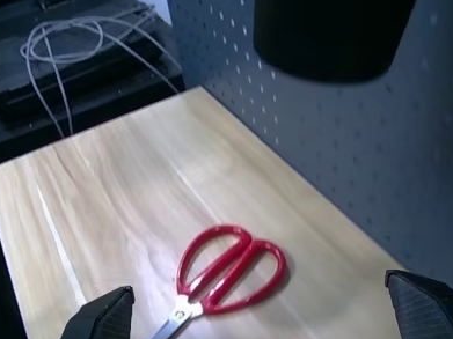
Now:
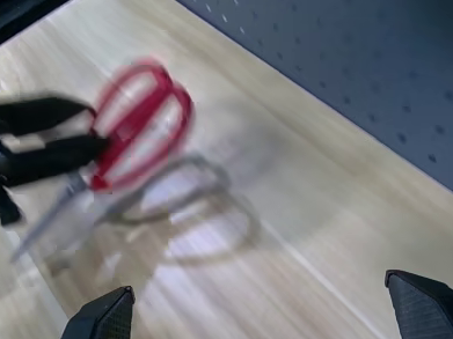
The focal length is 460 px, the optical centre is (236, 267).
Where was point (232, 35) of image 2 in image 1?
[281, 154]
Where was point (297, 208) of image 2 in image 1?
[316, 298]
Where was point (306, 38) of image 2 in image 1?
[341, 168]
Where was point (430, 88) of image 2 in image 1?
[433, 221]
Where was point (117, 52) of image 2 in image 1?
[185, 151]
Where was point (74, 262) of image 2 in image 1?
hidden
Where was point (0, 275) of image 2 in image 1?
[58, 312]
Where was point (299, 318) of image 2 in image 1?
out of view
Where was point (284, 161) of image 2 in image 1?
[310, 259]
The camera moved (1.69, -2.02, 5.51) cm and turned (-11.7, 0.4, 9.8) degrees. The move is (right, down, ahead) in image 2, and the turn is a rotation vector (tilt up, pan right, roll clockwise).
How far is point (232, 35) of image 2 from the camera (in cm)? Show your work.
In image 1: (281, 154)
Lens distortion: small
Corrected for the turn = (281, 154) rotated by (11.7, -0.4, -9.8) degrees = (251, 42)
Disparity in x = 251 − 232 = 19 px
Pixels from centre = 251 − 236 = 15 px
Depth = (focal length × move right − pixels from centre × move ahead) ÷ disparity = (460 × 1.69 − 15 × 5.51) ÷ 19 = (777.4 − 82.65) ÷ 19 = 694.75 ÷ 19 = 36.6 cm
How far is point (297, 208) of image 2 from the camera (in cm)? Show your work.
In image 1: (316, 298)
Lens distortion: small
Corrected for the turn = (316, 298) rotated by (11.7, -0.4, -9.8) degrees = (310, 190)
Disparity in y = 190 − 208 = -18 px
Pixels from centre = 190 − 267 = -77 px
Depth = (focal length × move down − pixels from centre × move ahead) ÷ disparity = (460 × (-2.02) − (-77) × 5.51) ÷ (-18) = (-929.2 − (-424.27)) ÷ (-18) = -504.93 ÷ (-18) = 28.1 cm
